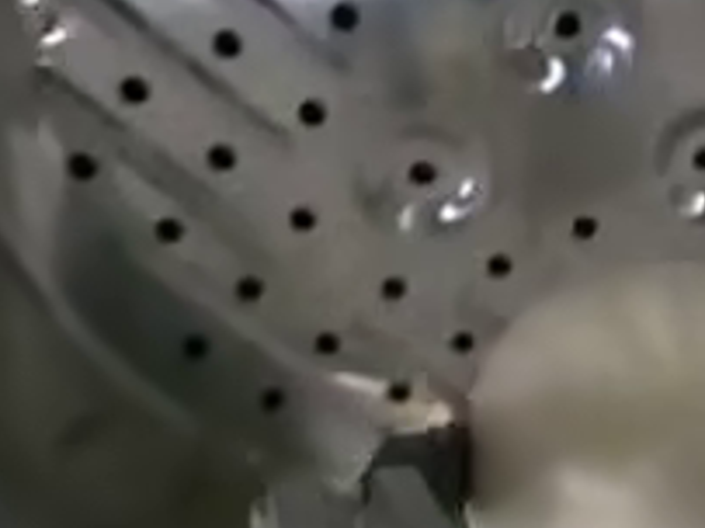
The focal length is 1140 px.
Of the baozi @ [654, 415] and point [425, 161], the one farther from the camera is point [425, 161].
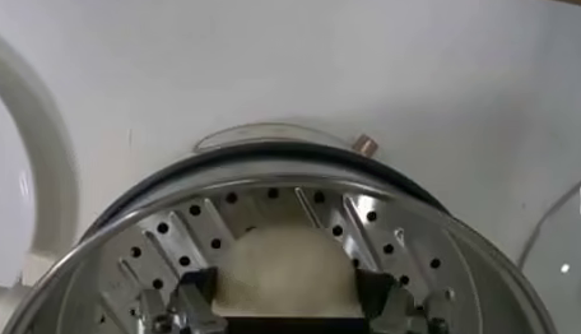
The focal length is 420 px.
Of the cream-white baozi @ [289, 268] and point [391, 123], the one farther from the camera is point [391, 123].
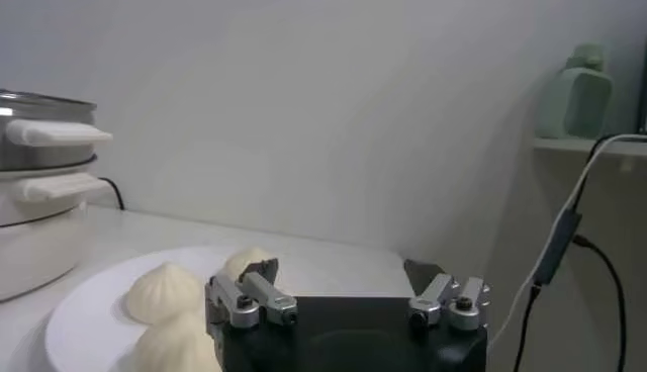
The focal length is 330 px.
Of point [306, 131] and point [386, 286], the one farther from the camera is point [306, 131].
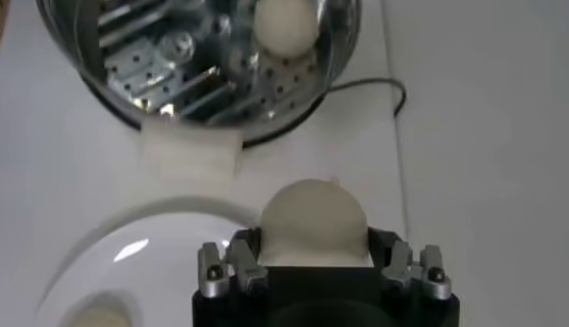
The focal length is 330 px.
Of point [169, 272] and point [367, 155], the one farther from the camera is point [367, 155].
